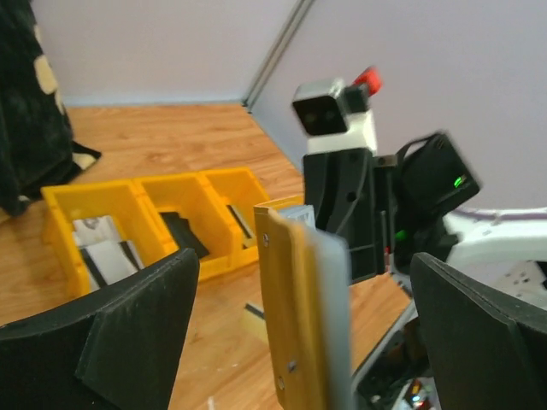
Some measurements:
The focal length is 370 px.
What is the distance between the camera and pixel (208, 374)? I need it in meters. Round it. 0.52 m
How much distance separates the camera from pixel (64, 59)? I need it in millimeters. 674 mm
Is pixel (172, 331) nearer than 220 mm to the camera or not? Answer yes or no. yes
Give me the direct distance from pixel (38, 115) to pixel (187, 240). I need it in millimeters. 275 mm
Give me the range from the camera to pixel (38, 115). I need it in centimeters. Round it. 49 cm
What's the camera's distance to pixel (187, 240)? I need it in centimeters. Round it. 64 cm
